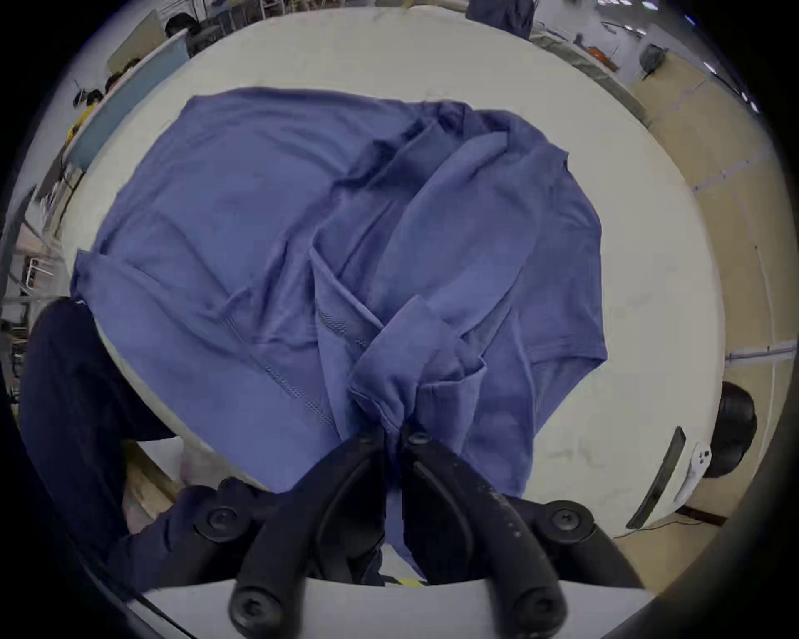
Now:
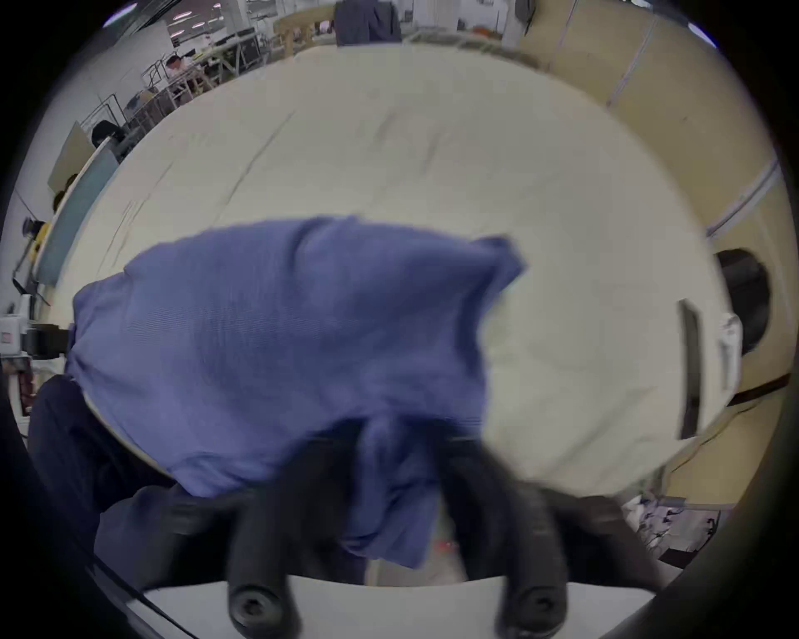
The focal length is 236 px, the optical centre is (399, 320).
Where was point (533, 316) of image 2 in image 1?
[597, 423]
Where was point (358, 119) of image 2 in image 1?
hidden
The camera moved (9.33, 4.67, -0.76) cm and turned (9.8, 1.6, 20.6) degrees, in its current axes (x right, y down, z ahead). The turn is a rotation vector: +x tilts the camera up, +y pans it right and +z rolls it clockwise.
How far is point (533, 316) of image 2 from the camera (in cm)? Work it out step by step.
Same point in image 1: (597, 423)
Lens distortion: too large to triangulate
Depth by eye ~ 13.6 cm
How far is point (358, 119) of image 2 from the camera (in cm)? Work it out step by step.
Same point in image 1: hidden, so can't triangulate
Depth by eye ~ 20.2 cm
